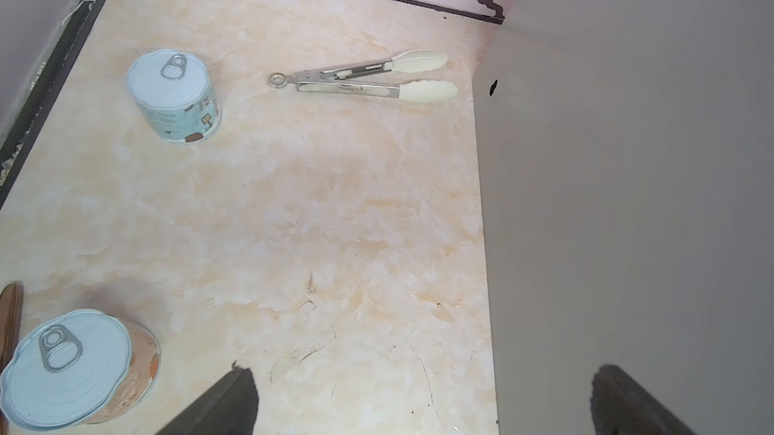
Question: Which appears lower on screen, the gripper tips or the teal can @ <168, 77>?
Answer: The gripper tips are lower in the photo.

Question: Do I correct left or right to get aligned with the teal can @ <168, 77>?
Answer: From what I can see, left.

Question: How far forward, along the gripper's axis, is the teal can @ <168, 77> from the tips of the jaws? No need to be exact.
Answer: I'd say 32 cm.

